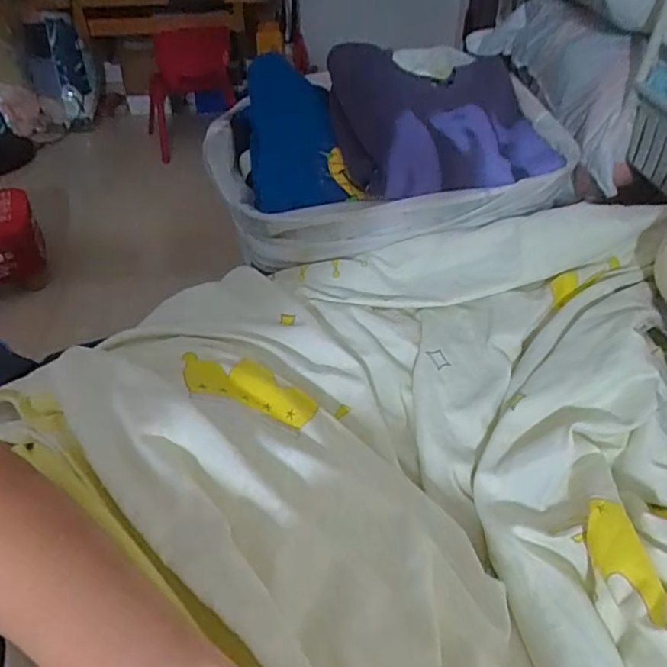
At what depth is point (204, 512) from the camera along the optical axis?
335mm

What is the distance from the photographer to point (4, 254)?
1497 millimetres

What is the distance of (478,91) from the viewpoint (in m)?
0.869

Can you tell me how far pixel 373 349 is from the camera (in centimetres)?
60.6

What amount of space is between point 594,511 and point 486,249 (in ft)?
1.153

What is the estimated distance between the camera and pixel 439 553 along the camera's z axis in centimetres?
39.5

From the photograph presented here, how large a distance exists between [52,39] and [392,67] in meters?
2.198

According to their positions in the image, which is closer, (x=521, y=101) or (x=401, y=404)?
(x=401, y=404)

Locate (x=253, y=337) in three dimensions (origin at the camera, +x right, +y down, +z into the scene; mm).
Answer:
(-81, 4, 565)

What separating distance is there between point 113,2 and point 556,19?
182.3cm

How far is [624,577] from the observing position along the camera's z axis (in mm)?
392

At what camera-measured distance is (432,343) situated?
24.65 inches

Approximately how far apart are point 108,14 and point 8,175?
819 millimetres

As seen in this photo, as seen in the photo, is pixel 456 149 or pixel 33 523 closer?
pixel 33 523

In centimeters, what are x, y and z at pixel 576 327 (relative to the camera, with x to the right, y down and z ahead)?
(26.2, -0.7, 60.2)

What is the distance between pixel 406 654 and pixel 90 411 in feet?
0.884

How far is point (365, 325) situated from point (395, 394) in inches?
3.57

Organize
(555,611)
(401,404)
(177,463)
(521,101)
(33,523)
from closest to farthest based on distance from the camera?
1. (33,523)
2. (177,463)
3. (555,611)
4. (401,404)
5. (521,101)

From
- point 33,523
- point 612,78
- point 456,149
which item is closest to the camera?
point 33,523

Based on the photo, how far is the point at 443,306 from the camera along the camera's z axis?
664 mm

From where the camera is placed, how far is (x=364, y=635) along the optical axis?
30.7 centimetres

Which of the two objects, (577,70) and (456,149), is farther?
(577,70)

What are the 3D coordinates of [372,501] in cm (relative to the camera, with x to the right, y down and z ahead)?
(2.8, 12.0, 39.9)
